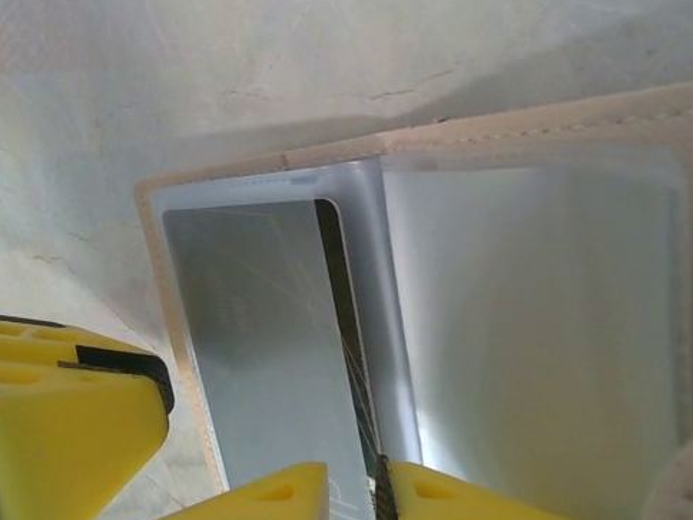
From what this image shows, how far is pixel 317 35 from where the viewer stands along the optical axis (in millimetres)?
105

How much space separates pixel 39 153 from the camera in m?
0.195

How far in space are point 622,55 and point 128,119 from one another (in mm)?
124

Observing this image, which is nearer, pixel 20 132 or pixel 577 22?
pixel 577 22

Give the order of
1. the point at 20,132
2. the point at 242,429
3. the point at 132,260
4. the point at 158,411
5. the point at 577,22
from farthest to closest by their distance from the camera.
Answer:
the point at 20,132 > the point at 132,260 > the point at 242,429 > the point at 158,411 > the point at 577,22

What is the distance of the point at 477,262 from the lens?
9.2 cm

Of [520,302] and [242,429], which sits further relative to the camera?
[242,429]

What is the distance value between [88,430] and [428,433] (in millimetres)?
65

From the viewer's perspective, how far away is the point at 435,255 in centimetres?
9.7

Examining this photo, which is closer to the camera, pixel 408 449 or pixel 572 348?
pixel 572 348

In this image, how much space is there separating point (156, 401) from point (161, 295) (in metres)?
0.053

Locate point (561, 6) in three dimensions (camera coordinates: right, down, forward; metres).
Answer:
(0.029, -0.034, 0.077)

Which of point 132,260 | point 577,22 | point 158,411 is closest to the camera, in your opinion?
point 577,22

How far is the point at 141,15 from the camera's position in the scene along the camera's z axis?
0.136 meters

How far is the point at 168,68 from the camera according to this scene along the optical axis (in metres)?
0.135

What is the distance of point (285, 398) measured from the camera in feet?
0.418

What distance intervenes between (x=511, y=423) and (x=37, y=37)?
0.566ft

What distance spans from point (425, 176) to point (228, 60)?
0.055m

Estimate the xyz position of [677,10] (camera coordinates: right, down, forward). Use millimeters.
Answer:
(40, -30, 69)

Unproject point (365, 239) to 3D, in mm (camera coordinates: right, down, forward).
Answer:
(4, -4, 104)

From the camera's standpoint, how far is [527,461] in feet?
0.309

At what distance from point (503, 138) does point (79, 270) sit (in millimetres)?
168

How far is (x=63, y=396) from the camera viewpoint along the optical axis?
10.2cm
